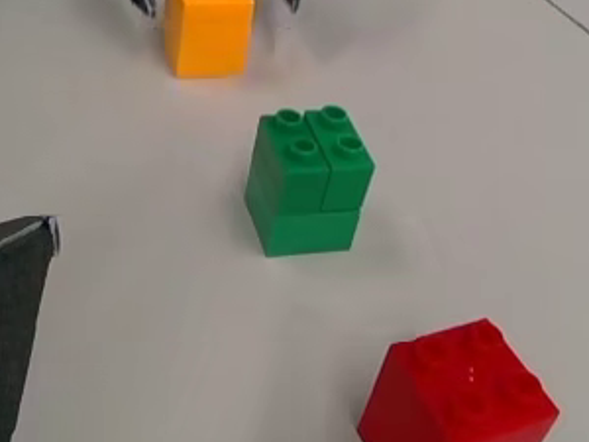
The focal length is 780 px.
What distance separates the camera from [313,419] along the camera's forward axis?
0.217 m

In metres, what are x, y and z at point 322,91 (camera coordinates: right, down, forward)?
(0.013, -0.058, 0.346)

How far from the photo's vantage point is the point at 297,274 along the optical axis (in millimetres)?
258

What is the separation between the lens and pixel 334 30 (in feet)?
1.282

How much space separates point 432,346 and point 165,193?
127mm

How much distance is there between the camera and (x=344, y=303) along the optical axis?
25.3 centimetres

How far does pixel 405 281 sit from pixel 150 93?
5.34 inches

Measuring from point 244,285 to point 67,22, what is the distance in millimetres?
177

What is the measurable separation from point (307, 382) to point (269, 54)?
0.185 metres

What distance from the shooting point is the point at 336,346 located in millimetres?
238

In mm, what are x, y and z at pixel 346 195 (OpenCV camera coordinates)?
(16, -8, 247)

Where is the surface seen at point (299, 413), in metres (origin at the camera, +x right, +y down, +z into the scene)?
(0.001, 0.053, 0.218)

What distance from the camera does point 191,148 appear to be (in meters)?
0.300

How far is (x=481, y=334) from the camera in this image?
0.191 metres

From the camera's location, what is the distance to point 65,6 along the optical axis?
36.5cm

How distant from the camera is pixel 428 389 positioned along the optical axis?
0.179 meters

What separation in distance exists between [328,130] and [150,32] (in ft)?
0.481

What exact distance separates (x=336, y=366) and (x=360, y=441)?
2.5 cm
